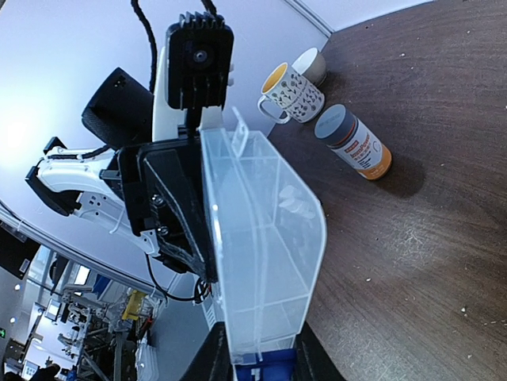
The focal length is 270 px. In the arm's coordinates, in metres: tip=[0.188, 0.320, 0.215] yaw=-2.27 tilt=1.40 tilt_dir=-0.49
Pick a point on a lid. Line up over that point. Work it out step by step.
Lid: at (335, 123)
Spot straight below the gripper: (435, 357)
Error right in the picture ~ 0.034 m, after correcting for the viewing angle (in raw pixels, the point is left of the landing spot)
Error up in the picture ~ 0.241 m
Picture right, in the arm's axes = (cos(yaw), sin(yaw)) = (cos(-2.27), sin(-2.27)) = (-0.644, -0.765)
Picture up, in the arm's axes = (-sin(yaw), cos(yaw)) = (0.765, -0.644)
Move = error right * picture right + error up * picture up = 0.034 * (-0.644, -0.765) + 0.241 * (0.765, -0.644) = (0.162, -0.181) m
New position = tip + move = (0.188, 0.320) + (0.162, -0.181) = (0.350, 0.139) m
Length of the move = sqrt(0.162**2 + (-0.181)**2) = 0.243 m
Lined up before moving (within 0.02 m)? 0.243 >= 0.02, so no
